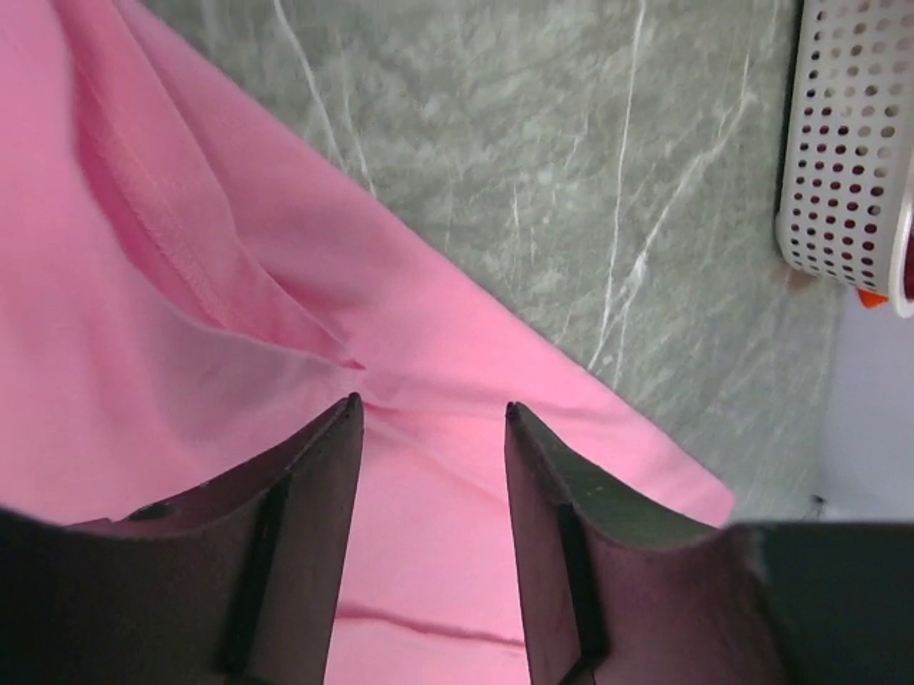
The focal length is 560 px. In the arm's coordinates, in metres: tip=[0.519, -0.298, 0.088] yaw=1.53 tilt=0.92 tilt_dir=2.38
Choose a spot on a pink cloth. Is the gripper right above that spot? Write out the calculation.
Pink cloth: pixel (204, 286)
Spot straight below the gripper: (321, 361)
Gap right in the image: about -0.038 m
Gap up in the image: about 0.029 m
Image right, in the arm's axes = (cos(yaw), sin(yaw)) = (cos(1.53), sin(1.53)) = (0.041, 0.999)
Image up, in the arm's axes = (-sin(yaw), cos(yaw)) = (-0.999, 0.041)
Move = gap right * image right + gap up * image up = -0.038 * (0.041, 0.999) + 0.029 * (-0.999, 0.041) = (-0.031, -0.037) m
Goal = tip + move = (0.519, -0.298) + (-0.031, -0.037) = (0.488, -0.335) m
Distance to move = sqrt((-0.031)^2 + (-0.037)^2) = 0.048 m
Lined up (within 0.02 m)? 0.048 >= 0.02, so no
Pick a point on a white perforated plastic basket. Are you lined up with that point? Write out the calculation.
White perforated plastic basket: pixel (849, 163)
Spot straight below the gripper: (321, 361)
Gap right in the image: about 0.342 m
Gap up in the image: about 0.083 m
Image right, in the arm's axes = (cos(yaw), sin(yaw)) = (cos(1.53), sin(1.53)) = (0.041, 0.999)
Image up, in the arm's axes = (-sin(yaw), cos(yaw)) = (-0.999, 0.041)
Move = gap right * image right + gap up * image up = 0.342 * (0.041, 0.999) + 0.083 * (-0.999, 0.041) = (-0.069, 0.345) m
Goal = tip + move = (0.519, -0.298) + (-0.069, 0.345) = (0.450, 0.047) m
Distance to move = sqrt((-0.069)^2 + 0.345^2) = 0.352 m
Lined up (within 0.02 m)? 0.352 >= 0.02, so no
